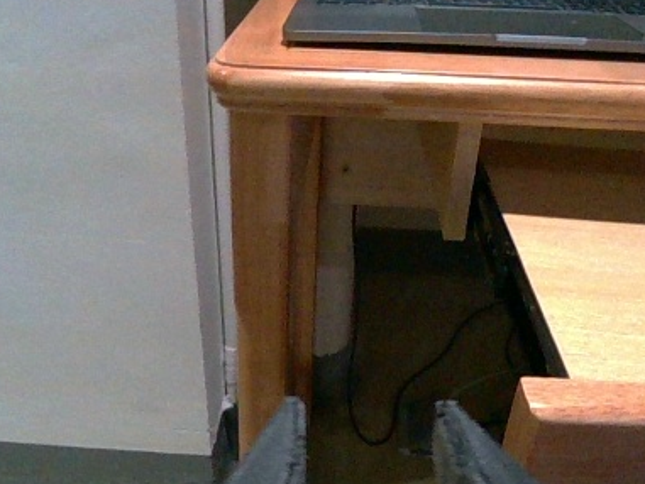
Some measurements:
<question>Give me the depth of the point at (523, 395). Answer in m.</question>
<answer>0.233 meters</answer>
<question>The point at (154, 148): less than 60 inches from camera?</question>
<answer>Yes</answer>
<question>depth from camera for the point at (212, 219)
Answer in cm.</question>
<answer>79.1 centimeters</answer>
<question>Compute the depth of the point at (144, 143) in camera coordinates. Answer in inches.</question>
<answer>27.9 inches</answer>
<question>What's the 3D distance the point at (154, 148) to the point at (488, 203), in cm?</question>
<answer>42.1 centimeters</answer>
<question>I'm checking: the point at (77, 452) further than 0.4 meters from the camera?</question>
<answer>Yes</answer>
